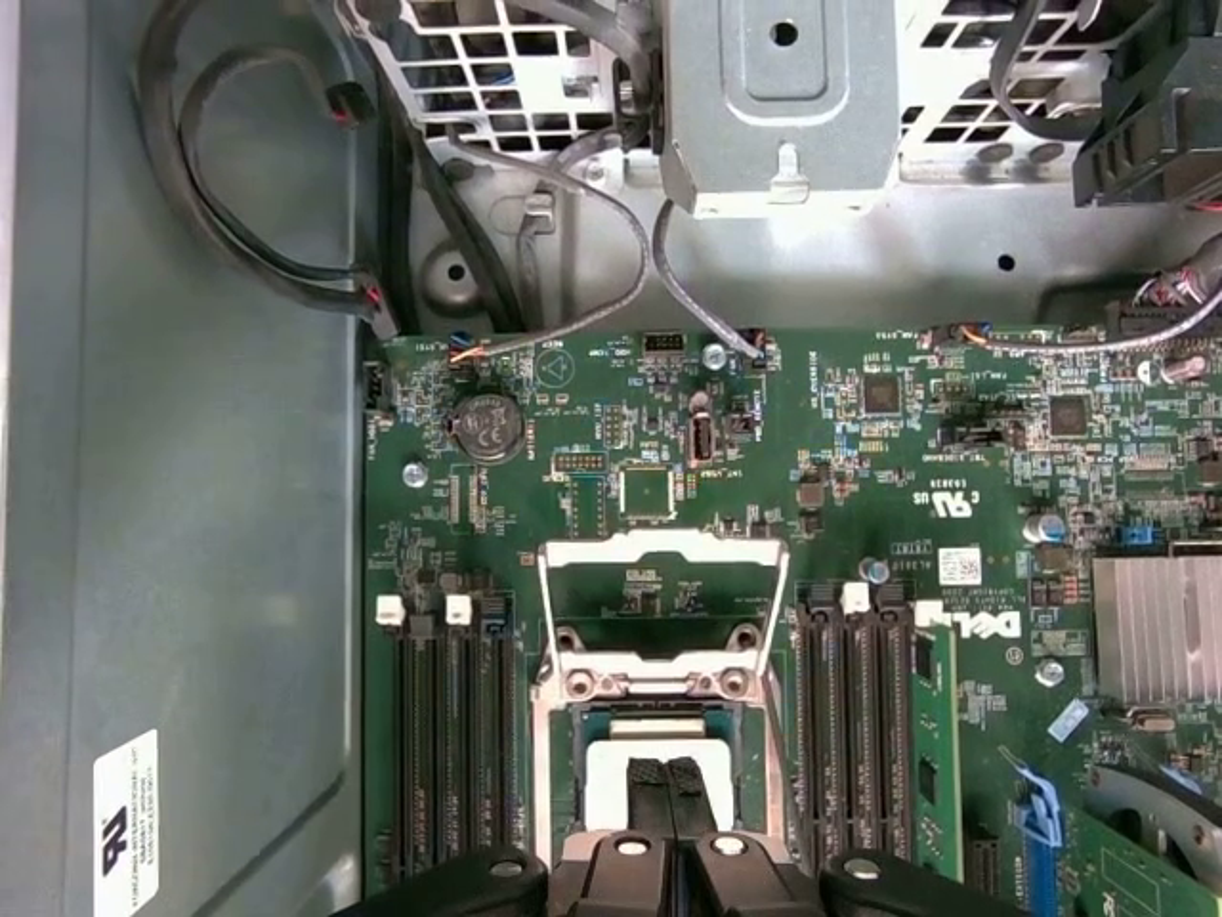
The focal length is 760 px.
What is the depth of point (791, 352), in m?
0.238
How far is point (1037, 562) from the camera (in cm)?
23.1
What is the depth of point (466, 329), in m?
0.257
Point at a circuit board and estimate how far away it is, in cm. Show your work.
Location: (965, 497)
Edge pixels: (792, 333), (792, 845)
Span in pixels = 845 − 333 = 512 px
Physical span ≈ 15.7 cm
Depth = focal length × physical span / span in pixels = 760 × 15.7 / 512 = 23.3 cm
